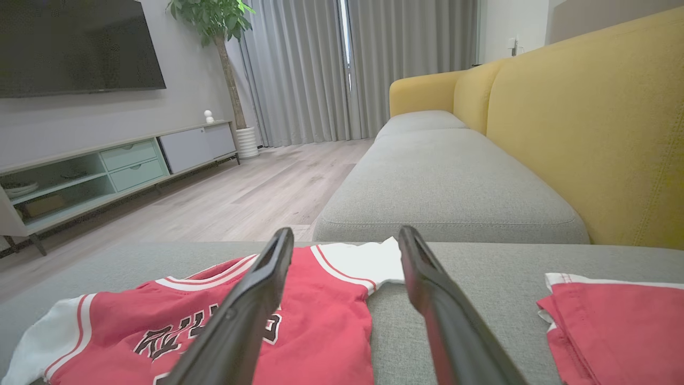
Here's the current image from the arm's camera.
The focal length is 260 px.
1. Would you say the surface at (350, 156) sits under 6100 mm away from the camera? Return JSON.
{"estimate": true}
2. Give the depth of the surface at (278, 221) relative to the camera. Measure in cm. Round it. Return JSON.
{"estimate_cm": 143}
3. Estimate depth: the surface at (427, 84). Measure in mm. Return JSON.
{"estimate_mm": 2405}
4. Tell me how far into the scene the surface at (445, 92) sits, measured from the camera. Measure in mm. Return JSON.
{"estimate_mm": 2367}
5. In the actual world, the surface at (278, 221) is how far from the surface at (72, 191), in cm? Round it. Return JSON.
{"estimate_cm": 149}
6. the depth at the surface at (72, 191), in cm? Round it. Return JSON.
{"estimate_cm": 169}
